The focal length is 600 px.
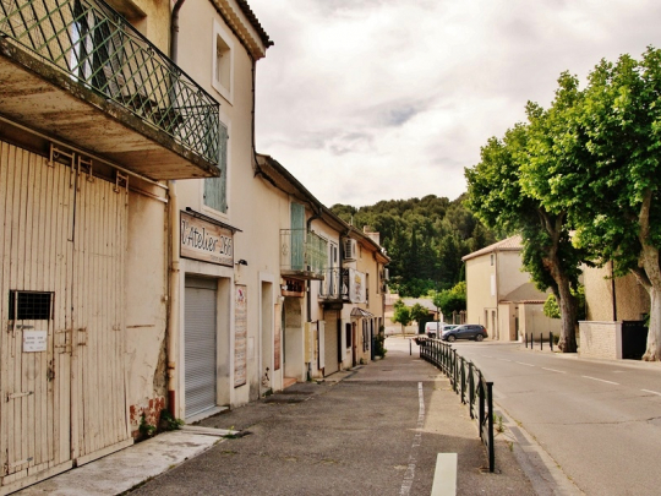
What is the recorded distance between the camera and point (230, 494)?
571 cm

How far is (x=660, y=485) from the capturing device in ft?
20.6

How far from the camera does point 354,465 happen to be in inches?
272

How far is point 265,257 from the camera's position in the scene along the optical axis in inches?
552

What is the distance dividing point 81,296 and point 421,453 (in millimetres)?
4499

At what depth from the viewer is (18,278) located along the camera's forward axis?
5.63 metres

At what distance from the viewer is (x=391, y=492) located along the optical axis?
5832 mm

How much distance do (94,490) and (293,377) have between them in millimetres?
12382

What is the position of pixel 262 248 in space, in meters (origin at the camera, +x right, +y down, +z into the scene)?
(-1.58, 0.00, 13.80)

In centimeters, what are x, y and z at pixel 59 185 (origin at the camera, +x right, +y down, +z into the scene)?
(-293, -67, 633)

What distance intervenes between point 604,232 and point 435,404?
13.8 meters

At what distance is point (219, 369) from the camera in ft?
36.6

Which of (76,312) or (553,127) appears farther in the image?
(553,127)

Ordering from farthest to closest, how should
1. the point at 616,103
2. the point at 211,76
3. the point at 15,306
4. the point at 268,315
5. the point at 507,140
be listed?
the point at 507,140
the point at 616,103
the point at 268,315
the point at 211,76
the point at 15,306

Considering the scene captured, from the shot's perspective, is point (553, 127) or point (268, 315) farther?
point (553, 127)

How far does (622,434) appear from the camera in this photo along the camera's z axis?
8940 millimetres

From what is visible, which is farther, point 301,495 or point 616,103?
point 616,103

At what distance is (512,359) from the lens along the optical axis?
2720 cm

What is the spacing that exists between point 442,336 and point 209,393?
45666mm

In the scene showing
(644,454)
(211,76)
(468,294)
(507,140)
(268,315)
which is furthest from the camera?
(468,294)

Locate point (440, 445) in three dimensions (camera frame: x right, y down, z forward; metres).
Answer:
(1.43, 2.60, 8.02)

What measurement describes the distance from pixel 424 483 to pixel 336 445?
2.10 m

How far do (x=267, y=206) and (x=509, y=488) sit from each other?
958cm
